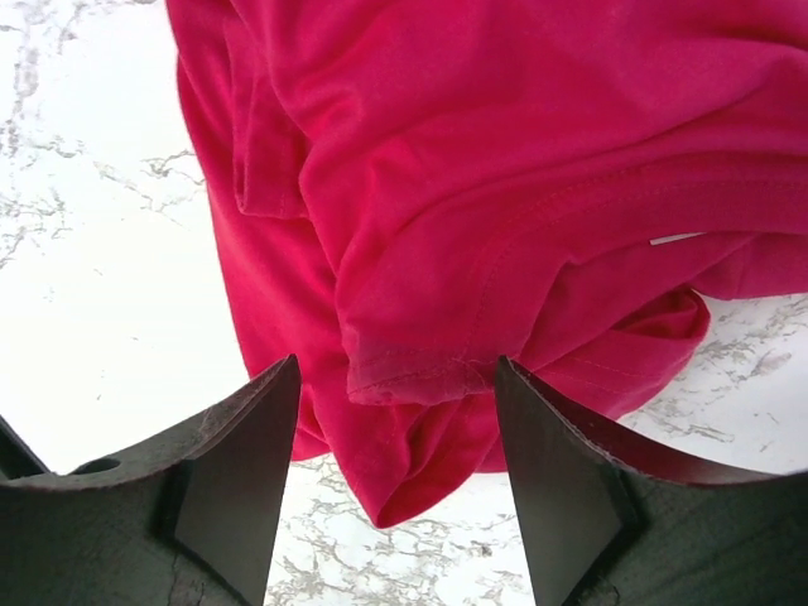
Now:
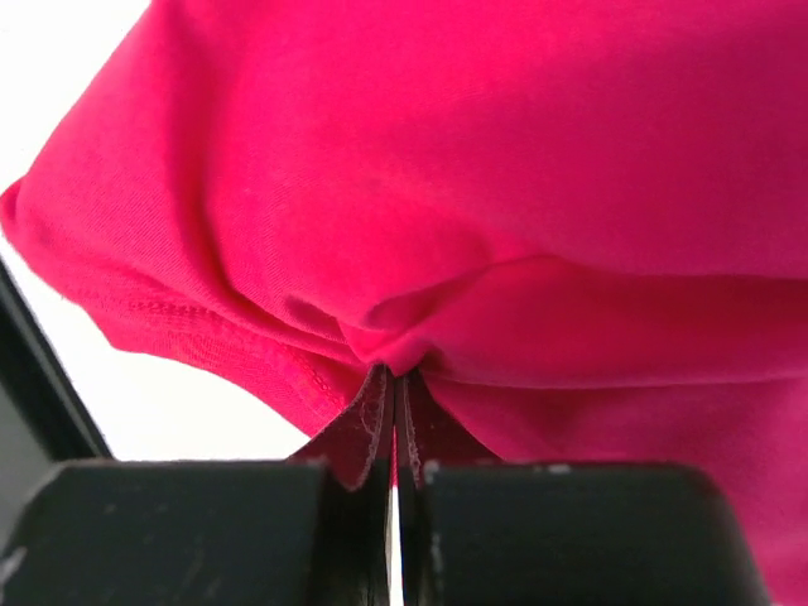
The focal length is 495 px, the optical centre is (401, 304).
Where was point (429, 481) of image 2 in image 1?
on the gripper
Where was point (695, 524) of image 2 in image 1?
on the gripper
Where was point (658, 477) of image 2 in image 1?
on the gripper
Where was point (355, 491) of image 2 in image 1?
on the gripper
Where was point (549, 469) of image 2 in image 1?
on the gripper
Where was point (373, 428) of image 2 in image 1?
on the gripper
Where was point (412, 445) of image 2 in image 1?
on the gripper
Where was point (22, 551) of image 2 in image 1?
on the gripper
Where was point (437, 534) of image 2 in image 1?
on the gripper
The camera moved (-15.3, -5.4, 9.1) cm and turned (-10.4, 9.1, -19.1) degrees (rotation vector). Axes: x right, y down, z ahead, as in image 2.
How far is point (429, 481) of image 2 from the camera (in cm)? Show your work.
Same point in image 1: it moves with the camera, so can't triangulate
Depth by eye ≈ 3.5 cm
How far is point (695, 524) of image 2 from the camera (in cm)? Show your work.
Same point in image 1: it moves with the camera, so can't triangulate
Depth by eye ≈ 3.1 cm
